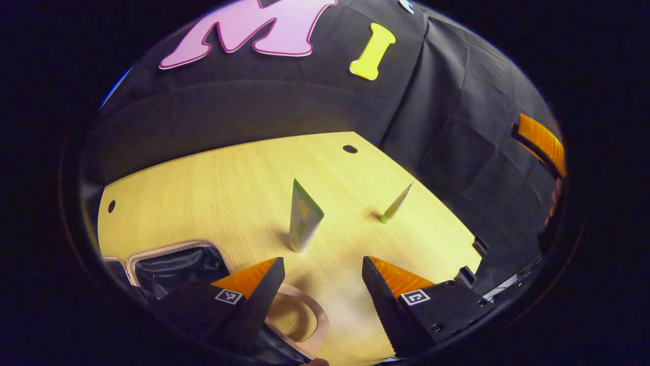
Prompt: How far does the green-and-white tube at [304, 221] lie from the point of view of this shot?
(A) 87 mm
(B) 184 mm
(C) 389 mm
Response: B

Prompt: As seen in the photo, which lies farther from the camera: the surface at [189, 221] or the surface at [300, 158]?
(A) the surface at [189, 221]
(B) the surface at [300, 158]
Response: B

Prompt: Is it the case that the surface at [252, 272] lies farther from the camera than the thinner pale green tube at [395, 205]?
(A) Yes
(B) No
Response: B

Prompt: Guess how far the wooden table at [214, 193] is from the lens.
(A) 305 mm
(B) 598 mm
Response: A

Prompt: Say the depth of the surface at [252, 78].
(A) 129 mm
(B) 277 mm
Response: B

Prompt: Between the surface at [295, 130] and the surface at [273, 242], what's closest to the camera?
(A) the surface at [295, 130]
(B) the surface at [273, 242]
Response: B

